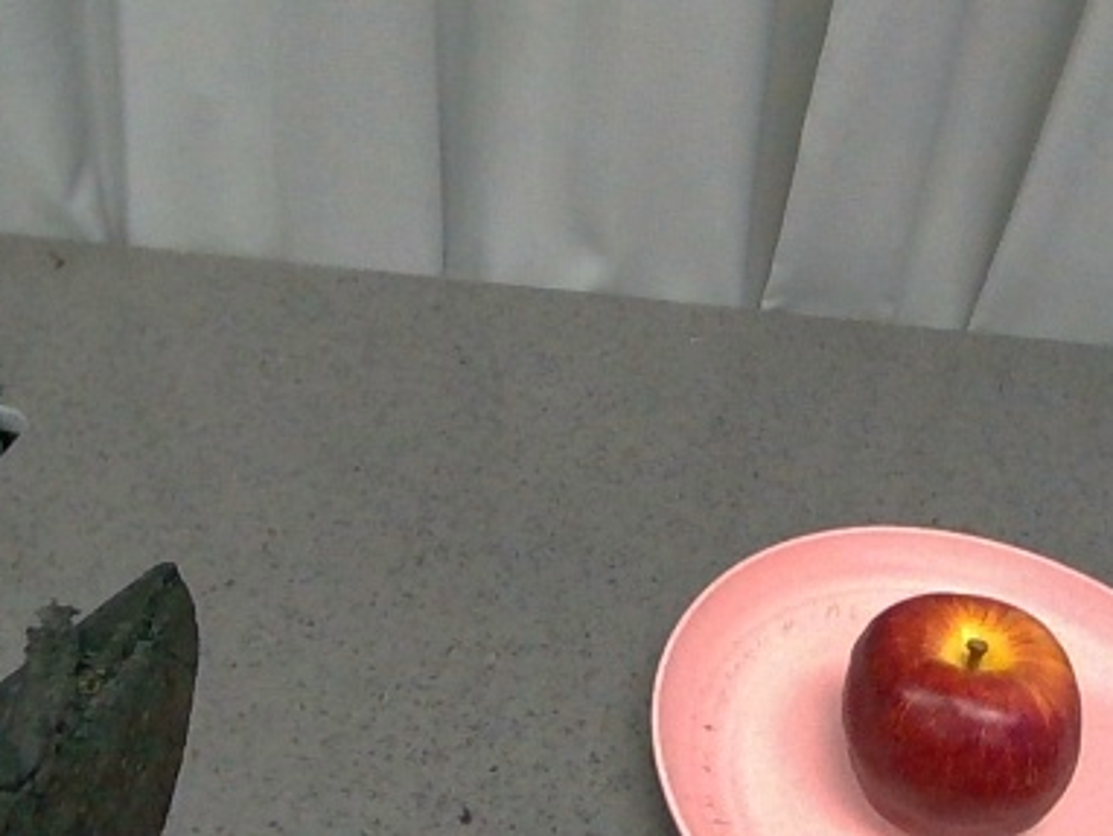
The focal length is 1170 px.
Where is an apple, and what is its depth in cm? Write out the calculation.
Location: (960, 700)
Endpoints: (843, 720), (1079, 720)
Apparent span = 1079 - 843 = 236 px
Physical span ≈ 7.4 cm
Distance = focal length · physical span / apparent span = 1170 · 7.4 / 236 = 36.7 cm
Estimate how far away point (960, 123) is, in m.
0.654
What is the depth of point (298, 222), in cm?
74.0
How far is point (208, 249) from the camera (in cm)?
76.0
